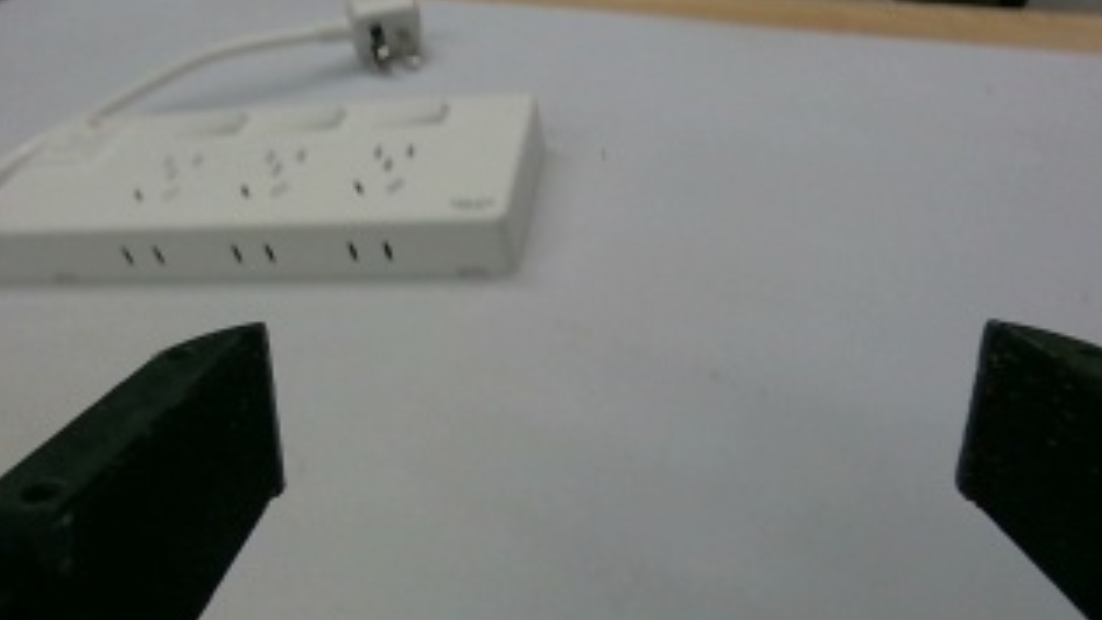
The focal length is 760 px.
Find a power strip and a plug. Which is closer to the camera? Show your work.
Power strip: at (376, 187), depth ~ 26.6 cm
Plug: at (379, 5), depth ~ 38.2 cm
Compare the depths: 26.6 < 38.2
Closer to the camera: power strip
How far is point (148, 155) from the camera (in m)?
0.303
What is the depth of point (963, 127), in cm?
29.6
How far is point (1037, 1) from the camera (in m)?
1.701
